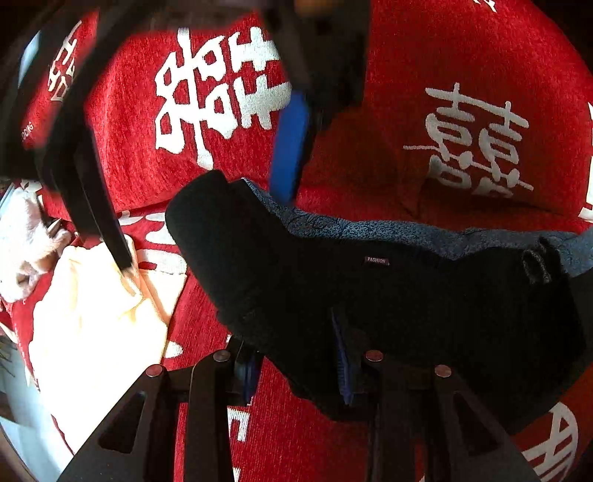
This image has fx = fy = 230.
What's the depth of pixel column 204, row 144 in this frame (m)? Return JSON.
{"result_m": 0.256}
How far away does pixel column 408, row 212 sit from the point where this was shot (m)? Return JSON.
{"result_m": 0.279}
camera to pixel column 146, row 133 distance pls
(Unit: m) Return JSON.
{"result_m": 0.241}
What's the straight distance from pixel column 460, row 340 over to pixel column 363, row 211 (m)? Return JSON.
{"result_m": 0.197}
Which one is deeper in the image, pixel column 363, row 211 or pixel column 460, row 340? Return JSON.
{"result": "pixel column 363, row 211"}
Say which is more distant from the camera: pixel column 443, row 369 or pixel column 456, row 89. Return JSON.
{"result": "pixel column 456, row 89"}
